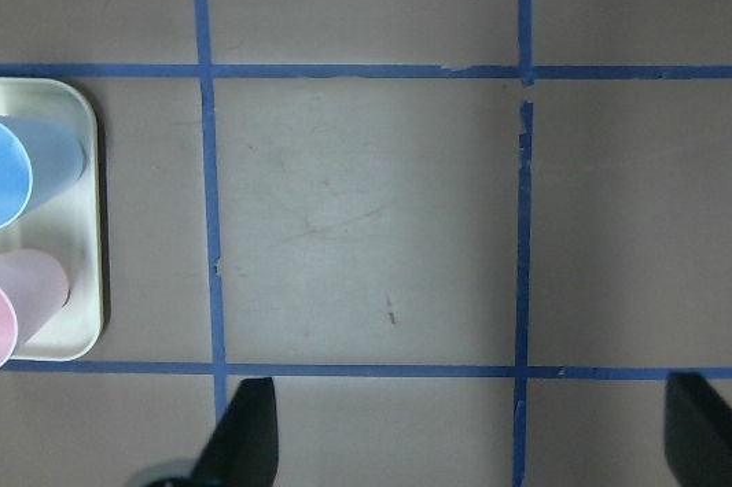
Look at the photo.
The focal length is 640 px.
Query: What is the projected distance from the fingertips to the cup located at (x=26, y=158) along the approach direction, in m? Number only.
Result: 0.245
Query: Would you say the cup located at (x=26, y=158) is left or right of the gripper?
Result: left
